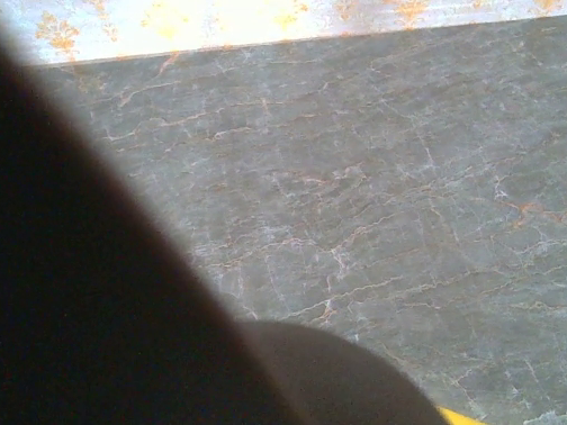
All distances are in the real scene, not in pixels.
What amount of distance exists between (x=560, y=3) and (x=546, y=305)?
1.182 feet

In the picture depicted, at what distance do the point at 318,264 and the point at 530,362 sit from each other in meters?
0.15

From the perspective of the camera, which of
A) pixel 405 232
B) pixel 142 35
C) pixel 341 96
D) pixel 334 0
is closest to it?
pixel 405 232

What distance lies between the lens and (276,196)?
0.39m

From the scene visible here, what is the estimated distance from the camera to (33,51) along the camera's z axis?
0.57 m

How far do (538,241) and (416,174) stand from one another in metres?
0.11

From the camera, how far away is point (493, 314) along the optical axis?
299 millimetres

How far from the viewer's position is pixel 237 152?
42.7 centimetres

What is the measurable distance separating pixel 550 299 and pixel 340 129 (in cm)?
22.7

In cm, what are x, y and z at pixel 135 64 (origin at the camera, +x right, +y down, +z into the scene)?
(-18.5, -18.4, 54.7)

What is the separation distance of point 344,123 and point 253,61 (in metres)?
0.15

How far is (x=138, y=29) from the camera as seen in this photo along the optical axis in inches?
21.17

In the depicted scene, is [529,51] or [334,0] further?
[334,0]

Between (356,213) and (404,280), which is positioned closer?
(404,280)

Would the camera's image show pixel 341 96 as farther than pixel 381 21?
No

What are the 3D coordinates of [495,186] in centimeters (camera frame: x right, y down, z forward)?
(17.4, -2.2, 36.3)

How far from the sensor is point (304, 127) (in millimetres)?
436

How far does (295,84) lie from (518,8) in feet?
0.84

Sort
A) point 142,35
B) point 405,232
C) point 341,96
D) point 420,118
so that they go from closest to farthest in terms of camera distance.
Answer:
point 405,232 → point 420,118 → point 341,96 → point 142,35

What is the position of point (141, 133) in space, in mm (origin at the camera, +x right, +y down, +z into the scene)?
(-151, -84, 464)

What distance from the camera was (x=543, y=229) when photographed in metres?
0.33

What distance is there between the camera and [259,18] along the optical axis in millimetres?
517

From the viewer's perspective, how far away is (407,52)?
0.49 metres
